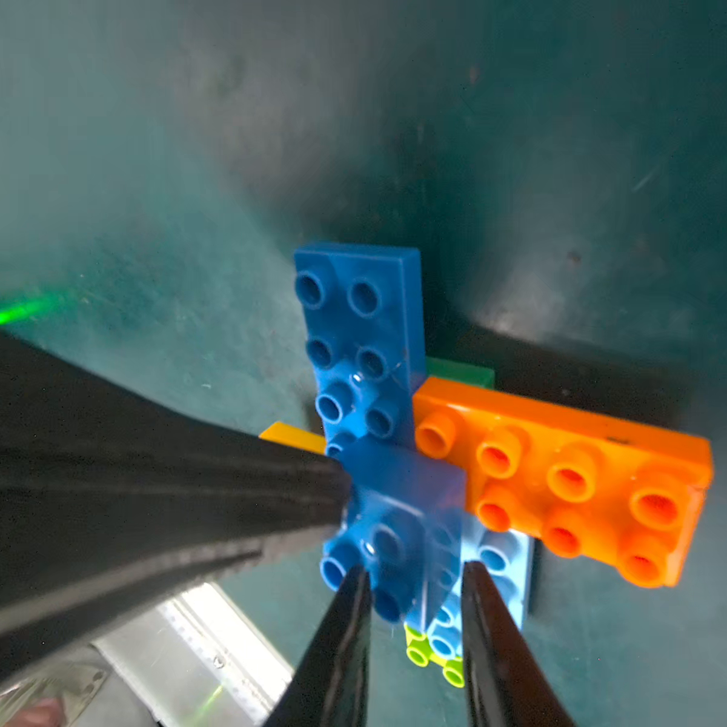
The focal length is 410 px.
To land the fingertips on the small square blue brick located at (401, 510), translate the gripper 0.0 cm left, 2.0 cm up and 0.4 cm forward.
